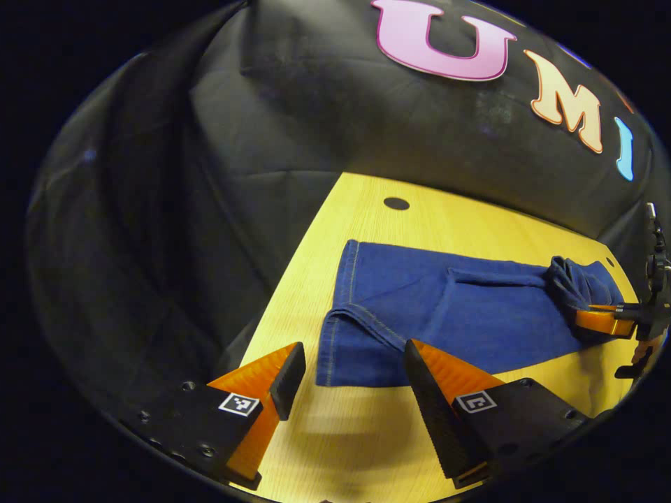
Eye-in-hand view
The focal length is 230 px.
Query: Say the depth of point (237, 219).
a. 88.9in
b. 37.6in
c. 57.8in
d. 24.4in
Result: d
Query: For this image, is the camera closer to point (308, 423) or not, when compared with point (472, 309)?
a. No
b. Yes
Result: b
Query: What depth does the camera see point (493, 117) at?
a. 41.5in
b. 22.4in
c. 12.1in
Result: c
Query: i need the depth for point (384, 208)
a. 59.6in
b. 113.5in
c. 16.4in
d. 31.3in
Result: c
Query: Using depth, how far is point (237, 219) from point (308, 423)?
a. 44.4in
b. 24.3in
c. 13.3in
d. 7.3in
Result: b
Query: Distance of point (282, 163) from the lens?
a. 9.8in
b. 20.6in
Result: b
Query: Compute the depth of point (435, 234) in camera coordinates.
a. 14.2in
b. 22.4in
Result: a
Query: Straight-line distance, point (472, 309) to point (435, 234)?
a. 10.5in
b. 6.9in
Result: b
